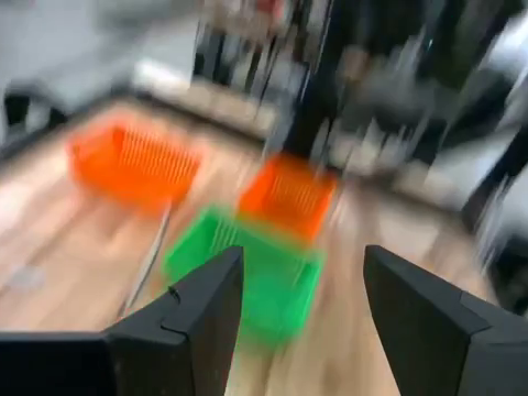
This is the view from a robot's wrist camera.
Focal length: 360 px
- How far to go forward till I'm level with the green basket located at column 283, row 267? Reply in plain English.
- The approach-axis offset between the TCP and the green basket located at column 283, row 267 is 289 millimetres.
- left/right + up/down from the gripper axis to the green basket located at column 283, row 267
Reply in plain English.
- The in-plane displacement from the gripper axis to the green basket located at column 283, row 267 amounts to 4 millimetres to the left and 173 millimetres down.
